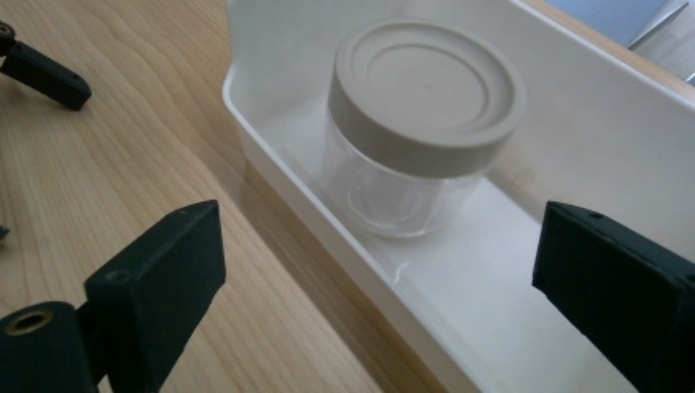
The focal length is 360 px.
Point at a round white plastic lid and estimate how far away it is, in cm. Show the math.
Pixel: (428, 94)
Edge pixels: (334, 69), (511, 129)
Apparent span = √((511 − 334)² + (129 − 69)²) = 187 px
Actual span ≈ 7.1 cm
Depth = focal length × actual span / apparent span = 360 × 7.1 / 187 = 13.7 cm
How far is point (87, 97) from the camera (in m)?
0.22
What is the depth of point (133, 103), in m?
0.23
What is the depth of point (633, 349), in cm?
6.7
